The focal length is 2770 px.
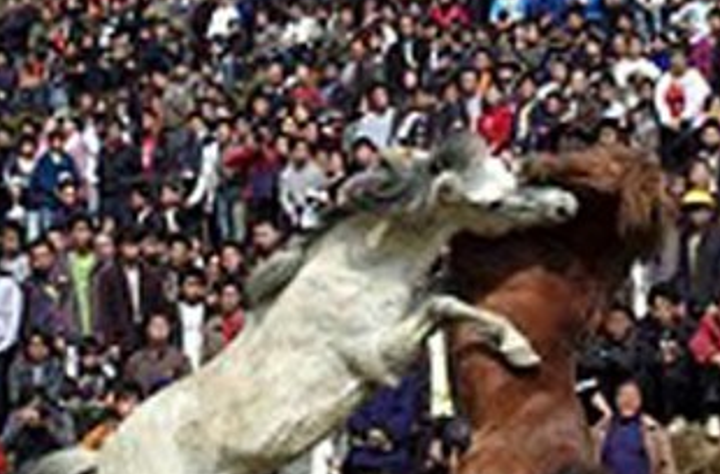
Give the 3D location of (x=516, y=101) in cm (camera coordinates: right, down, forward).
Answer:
(130, -113, 2304)

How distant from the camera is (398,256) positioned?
1263cm

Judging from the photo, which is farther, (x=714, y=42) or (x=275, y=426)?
(x=714, y=42)

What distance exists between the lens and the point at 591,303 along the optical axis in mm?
12908

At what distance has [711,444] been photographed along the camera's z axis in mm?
18723

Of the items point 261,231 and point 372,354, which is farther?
point 261,231

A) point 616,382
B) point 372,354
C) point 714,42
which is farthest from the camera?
point 714,42

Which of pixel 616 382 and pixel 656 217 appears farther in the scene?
pixel 616 382

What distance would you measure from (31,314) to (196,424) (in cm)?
840

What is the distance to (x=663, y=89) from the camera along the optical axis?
22523mm

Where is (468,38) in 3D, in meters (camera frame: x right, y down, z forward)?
(1.03, -1.89, 26.40)

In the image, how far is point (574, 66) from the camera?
23.9m

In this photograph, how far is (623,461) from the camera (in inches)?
702

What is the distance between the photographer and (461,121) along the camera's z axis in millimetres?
23157

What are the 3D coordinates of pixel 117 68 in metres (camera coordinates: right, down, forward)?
(-2.71, -1.88, 31.05)

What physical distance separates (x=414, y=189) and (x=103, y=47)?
1991 centimetres

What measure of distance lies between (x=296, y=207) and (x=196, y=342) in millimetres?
2750

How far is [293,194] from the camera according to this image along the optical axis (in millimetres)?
23026

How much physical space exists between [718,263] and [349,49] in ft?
29.6

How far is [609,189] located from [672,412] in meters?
6.27

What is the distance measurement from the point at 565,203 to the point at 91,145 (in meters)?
14.1

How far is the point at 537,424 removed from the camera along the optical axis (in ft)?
41.5

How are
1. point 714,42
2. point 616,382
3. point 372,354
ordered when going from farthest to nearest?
point 714,42
point 616,382
point 372,354
